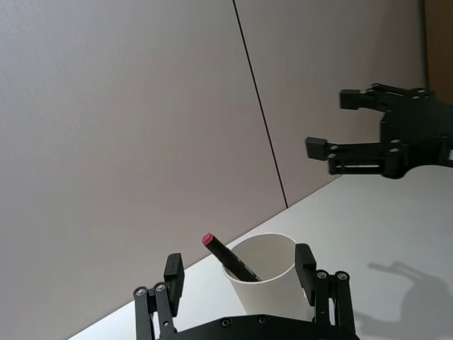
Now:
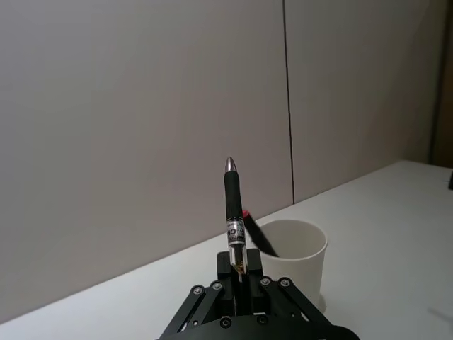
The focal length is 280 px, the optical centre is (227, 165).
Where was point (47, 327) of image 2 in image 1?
out of view
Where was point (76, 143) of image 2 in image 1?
[43, 191]
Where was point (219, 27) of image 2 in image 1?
[170, 48]
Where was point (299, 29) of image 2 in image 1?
[255, 32]
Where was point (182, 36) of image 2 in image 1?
[132, 65]
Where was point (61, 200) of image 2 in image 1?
[39, 249]
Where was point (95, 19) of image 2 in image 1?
[38, 68]
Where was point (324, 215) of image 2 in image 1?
[317, 215]
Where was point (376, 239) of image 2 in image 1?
[371, 234]
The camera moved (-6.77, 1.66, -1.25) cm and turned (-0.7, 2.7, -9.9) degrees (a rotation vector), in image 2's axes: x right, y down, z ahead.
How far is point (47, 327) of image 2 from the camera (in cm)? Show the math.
In image 1: out of view, so can't triangulate
Estimated depth ≈ 36.7 cm
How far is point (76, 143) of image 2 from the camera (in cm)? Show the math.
In image 1: (43, 191)
Lens distortion: small
Corrected for the turn = (43, 191) rotated by (0.7, -2.7, 9.9) degrees = (22, 154)
Shift in x = 22 - 76 = -54 px
Pixels from centre = 22 - 227 = -205 px
Depth = (focal length · move right - pixels from centre · move ahead) / shift = (280 · (-6.77) - (-205) · (-1.25)) / (-54) = (-1895.6 - 256.25) / (-54) = -2151.85 / (-54) = 39.8 cm
